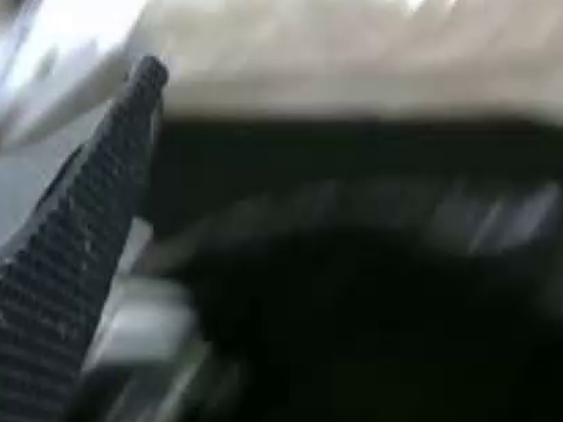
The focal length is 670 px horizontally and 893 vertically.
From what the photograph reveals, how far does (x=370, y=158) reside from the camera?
0.758 m

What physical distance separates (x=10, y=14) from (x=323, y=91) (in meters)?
0.296

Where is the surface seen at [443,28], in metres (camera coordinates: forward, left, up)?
(0.688, -0.172, 0.146)

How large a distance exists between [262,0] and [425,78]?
0.618 feet

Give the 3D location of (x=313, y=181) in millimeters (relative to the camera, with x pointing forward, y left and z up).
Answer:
(754, -37, 25)

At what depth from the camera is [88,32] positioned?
2.111 ft

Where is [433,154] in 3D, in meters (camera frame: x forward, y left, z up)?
(0.772, -0.179, 0.050)

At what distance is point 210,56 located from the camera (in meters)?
0.671

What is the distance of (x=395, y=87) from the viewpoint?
71.1cm

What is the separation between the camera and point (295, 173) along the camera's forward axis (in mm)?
749

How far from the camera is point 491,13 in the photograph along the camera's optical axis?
69.1 cm

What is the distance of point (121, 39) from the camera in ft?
2.127

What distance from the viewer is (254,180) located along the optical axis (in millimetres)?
745

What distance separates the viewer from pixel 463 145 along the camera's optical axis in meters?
0.777
